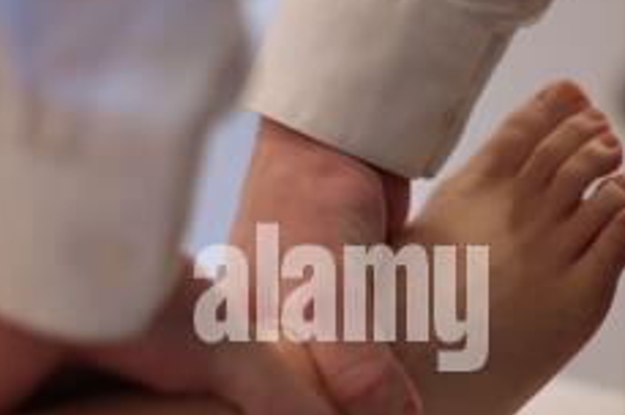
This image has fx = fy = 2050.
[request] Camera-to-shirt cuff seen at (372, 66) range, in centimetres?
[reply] Maybe 85.2 centimetres.
